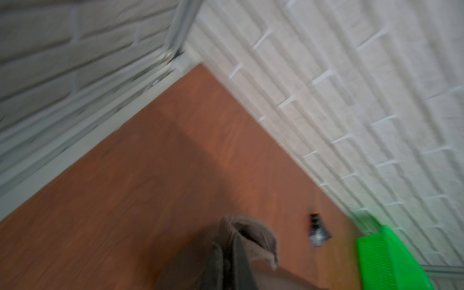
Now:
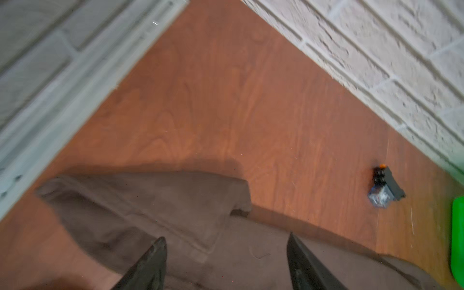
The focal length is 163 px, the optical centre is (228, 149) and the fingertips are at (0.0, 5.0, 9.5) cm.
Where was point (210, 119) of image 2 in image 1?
[198, 166]
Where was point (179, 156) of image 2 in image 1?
[171, 197]
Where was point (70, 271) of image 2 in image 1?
out of view
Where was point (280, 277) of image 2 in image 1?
out of view
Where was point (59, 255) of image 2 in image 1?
out of view
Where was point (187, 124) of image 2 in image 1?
[180, 168]
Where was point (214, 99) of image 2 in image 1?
[201, 150]
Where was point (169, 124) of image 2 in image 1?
[164, 166]
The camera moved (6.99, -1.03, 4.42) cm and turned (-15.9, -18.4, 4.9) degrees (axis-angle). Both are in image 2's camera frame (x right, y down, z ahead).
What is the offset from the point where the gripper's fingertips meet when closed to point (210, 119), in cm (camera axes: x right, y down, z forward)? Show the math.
Match in image 1: (198, 166)
Lens distortion: small
Corrected for the turn = (198, 166) rotated by (15.9, 18.4, -4.9) degrees = (251, 120)
Parallax in x = 251 - 210 = 41 px
Pixels from centre = 251 - 228 = 23 px
Depth = (focal length * move right - pixels from centre * move ahead) / parallax = (163 * 6.99 - 23 * 4.42) / 41 = (1139.37 - 101.66) / 41 = 1037.71 / 41 = 25.3 cm
Right of the camera ~ -2.9 cm
Down from the camera ~ -4.4 cm
From the fingertips = (right, down, depth) - fingertips = (-2.9, -4.4, 25.3) - (0.0, 5.0, 9.5) = (-2.9, -9.4, 15.8) cm
If I closed now, would that point be between the fingertips? no
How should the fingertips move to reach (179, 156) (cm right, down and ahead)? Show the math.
Match in image 1: (171, 197)
Lens distortion: small
Corrected for the turn = (171, 197) rotated by (15.9, 18.4, -4.9) degrees = (229, 151)
Parallax in x = 229 - 179 = 50 px
Pixels from centre = 229 - 228 = 1 px
Depth = (focal length * move right - pixels from centre * move ahead) / parallax = (163 * 6.99 - 1 * 4.42) / 50 = (1139.37 - 4.42) / 50 = 1134.95 / 50 = 22.7 cm
Right of the camera = (x - centre x) * depth / focal length = (179 - 228) * 22.7 / 163 = -6.8 cm
Down from the camera = (y - centre y) * depth / focal length = (156 - 149) * 22.7 / 163 = 1.0 cm
From the fingertips = (right, down, depth) - fingertips = (-6.8, 1.0, 22.7) - (0.0, 5.0, 9.5) = (-6.8, -4.0, 13.2) cm
If I closed now, would that point be between the fingertips? no
